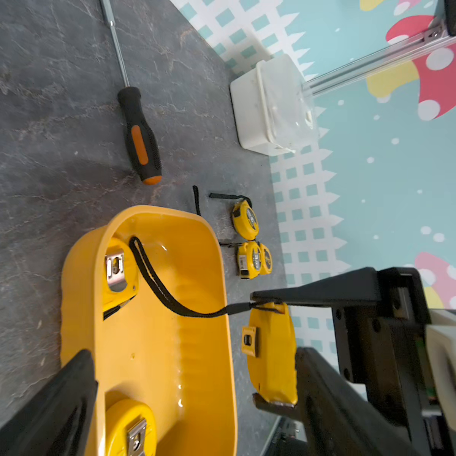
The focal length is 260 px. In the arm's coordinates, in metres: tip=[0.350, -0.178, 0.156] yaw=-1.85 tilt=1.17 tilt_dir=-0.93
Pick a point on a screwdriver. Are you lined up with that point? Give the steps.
Screwdriver: at (141, 146)
Spot straight below the gripper: (20, 345)
Gap right in the picture: about 0.065 m
Gap up in the picture: about 0.173 m
Picture right, in the arm's axes = (cos(yaw), sin(yaw)) = (cos(-1.85), sin(-1.85)) = (-0.276, -0.961)
Picture up, in the arm's axes = (-sin(yaw), cos(yaw)) = (0.961, -0.276)
Move = gap right * picture right + gap up * picture up = 0.065 * (-0.276, -0.961) + 0.173 * (0.961, -0.276) = (0.148, -0.110) m
New position = tip + move = (0.350, -0.178) + (0.148, -0.110) = (0.498, -0.288) m
Distance to move = sqrt(0.148^2 + (-0.110)^2) = 0.184 m
Lined up (within 0.02 m)? 0.184 >= 0.02, so no
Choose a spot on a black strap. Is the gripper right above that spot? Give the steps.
Black strap: at (144, 262)
Spot straight below the gripper: (20, 345)
Gap right in the picture: about 0.084 m
Gap up in the picture: about 0.064 m
Picture right, in the arm's axes = (cos(yaw), sin(yaw)) = (cos(-1.85), sin(-1.85)) = (-0.276, -0.961)
Picture up, in the arm's axes = (-sin(yaw), cos(yaw)) = (0.961, -0.276)
Move = gap right * picture right + gap up * picture up = 0.084 * (-0.276, -0.961) + 0.064 * (0.961, -0.276) = (0.038, -0.098) m
New position = tip + move = (0.350, -0.178) + (0.038, -0.098) = (0.388, -0.276) m
Distance to move = sqrt(0.038^2 + (-0.098)^2) = 0.105 m
Lined up (within 0.02 m)? 0.105 >= 0.02, so no
